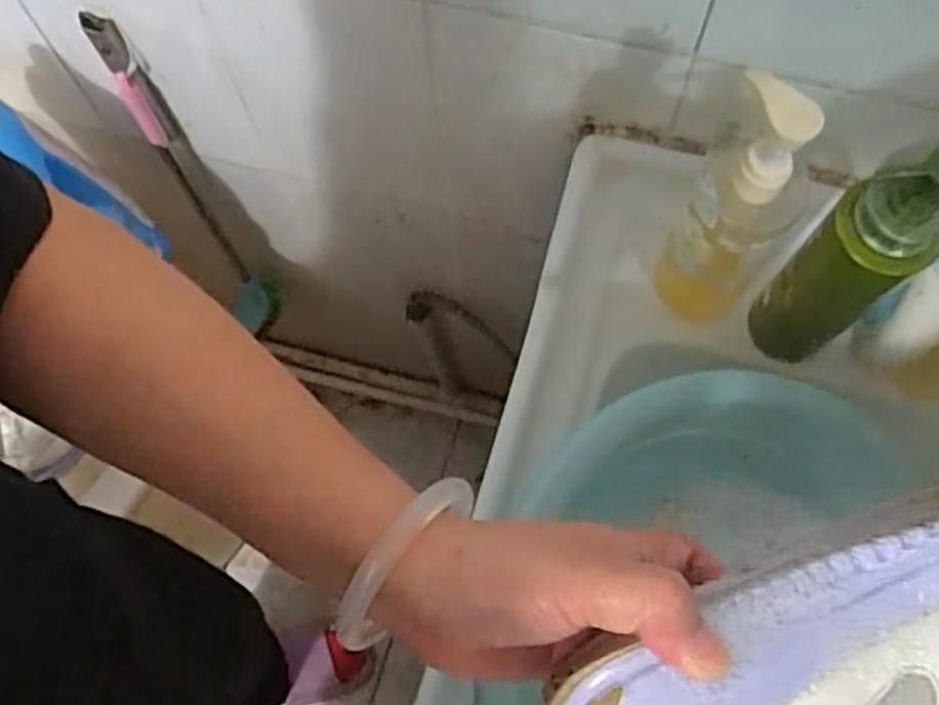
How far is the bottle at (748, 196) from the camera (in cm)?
51.3
